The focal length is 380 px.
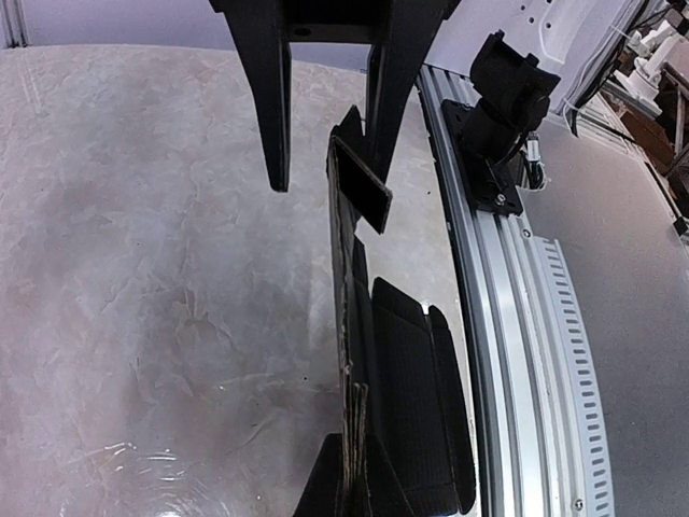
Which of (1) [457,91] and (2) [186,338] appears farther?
(1) [457,91]

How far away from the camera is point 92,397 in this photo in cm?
20.3

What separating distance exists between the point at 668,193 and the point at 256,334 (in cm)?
85.0

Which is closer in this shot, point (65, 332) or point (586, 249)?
point (65, 332)

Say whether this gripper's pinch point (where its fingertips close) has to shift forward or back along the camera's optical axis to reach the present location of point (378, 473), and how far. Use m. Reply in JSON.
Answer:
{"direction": "back", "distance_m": 0.022}

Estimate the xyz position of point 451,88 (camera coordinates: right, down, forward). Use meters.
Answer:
(0.164, -0.264, 0.536)

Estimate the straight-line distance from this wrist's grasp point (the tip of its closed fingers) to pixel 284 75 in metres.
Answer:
0.115

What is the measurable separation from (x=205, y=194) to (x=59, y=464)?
0.246 metres

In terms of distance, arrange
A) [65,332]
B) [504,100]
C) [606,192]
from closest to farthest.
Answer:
[65,332] < [504,100] < [606,192]

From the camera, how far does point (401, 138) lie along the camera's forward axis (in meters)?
0.426

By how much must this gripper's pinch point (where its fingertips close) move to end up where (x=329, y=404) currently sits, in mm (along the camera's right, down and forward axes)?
(-12, 47, 150)

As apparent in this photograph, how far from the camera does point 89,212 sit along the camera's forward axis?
0.276 metres

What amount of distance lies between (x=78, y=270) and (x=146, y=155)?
135 mm

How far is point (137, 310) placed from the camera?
0.803ft

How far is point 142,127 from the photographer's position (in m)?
0.343

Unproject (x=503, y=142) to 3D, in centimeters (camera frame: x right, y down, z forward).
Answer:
(17.7, -13.1, 39.1)

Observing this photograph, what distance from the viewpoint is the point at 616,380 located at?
1.006 feet

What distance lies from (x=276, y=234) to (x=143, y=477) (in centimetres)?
21.1

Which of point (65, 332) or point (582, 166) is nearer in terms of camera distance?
point (65, 332)

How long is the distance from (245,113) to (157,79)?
13.7 cm

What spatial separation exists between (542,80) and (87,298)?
1.449ft

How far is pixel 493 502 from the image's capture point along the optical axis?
22.8 cm

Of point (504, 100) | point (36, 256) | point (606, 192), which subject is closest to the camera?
point (36, 256)

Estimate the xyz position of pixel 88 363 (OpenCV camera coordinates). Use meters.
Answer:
(-0.177, 0.072, 0.214)

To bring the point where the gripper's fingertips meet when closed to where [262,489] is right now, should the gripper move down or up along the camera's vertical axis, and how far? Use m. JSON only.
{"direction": "down", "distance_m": 0.092}

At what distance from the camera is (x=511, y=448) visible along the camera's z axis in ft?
0.828

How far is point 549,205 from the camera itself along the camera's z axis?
1.406 feet
